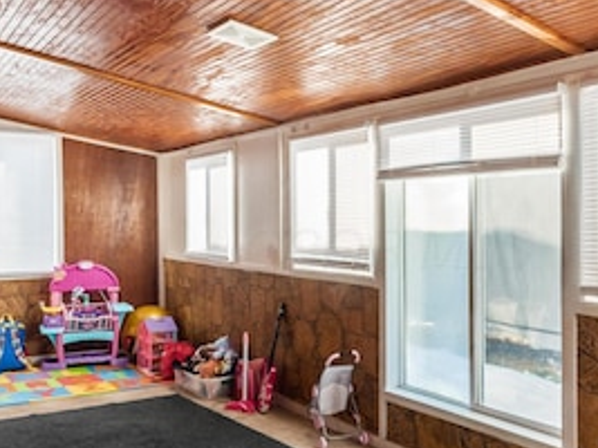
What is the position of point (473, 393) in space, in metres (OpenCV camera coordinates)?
(1.03, 0.99, 3.95)

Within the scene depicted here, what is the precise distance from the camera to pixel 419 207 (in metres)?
4.48

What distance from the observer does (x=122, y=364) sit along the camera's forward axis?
7547 mm

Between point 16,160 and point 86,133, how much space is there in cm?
74

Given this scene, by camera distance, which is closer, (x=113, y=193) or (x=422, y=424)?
(x=422, y=424)

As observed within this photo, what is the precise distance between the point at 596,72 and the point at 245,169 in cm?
379

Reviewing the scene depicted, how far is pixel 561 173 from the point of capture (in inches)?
132

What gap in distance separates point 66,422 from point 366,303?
247cm

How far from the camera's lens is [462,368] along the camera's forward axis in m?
4.12

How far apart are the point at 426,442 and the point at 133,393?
310 cm

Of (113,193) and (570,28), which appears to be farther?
(113,193)

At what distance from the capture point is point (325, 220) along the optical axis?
5.30 metres

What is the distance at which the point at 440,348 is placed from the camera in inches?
171

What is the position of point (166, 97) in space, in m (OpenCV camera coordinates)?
(-0.95, -0.93, 5.38)

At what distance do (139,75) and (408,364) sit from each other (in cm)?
263

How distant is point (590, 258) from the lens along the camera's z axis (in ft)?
10.4

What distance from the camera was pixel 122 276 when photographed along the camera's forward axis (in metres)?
8.24

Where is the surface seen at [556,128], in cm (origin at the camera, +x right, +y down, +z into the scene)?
(130, -48, 338)

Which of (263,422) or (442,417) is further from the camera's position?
(263,422)

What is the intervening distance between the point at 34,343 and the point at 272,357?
3.18 meters

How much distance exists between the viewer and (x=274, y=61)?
4107 mm

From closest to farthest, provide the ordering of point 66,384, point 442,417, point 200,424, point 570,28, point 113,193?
point 570,28 → point 442,417 → point 200,424 → point 66,384 → point 113,193

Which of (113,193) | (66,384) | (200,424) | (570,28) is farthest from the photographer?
(113,193)
